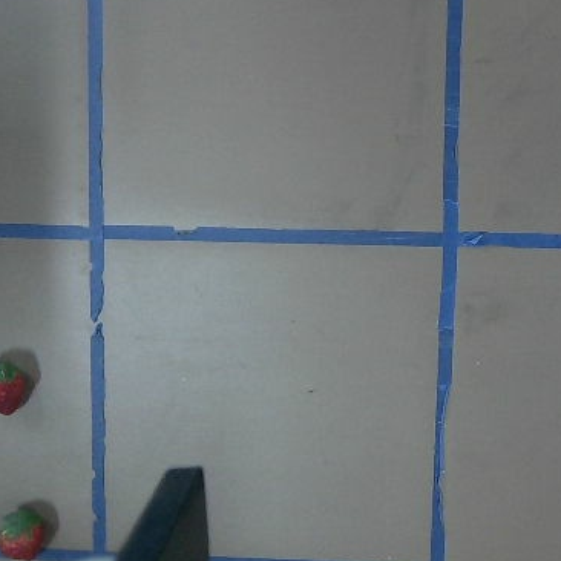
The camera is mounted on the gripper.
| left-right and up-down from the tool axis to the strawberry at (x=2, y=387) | left 10.1 in; down 3.3 in |
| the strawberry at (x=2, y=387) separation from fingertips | 16.1 in |
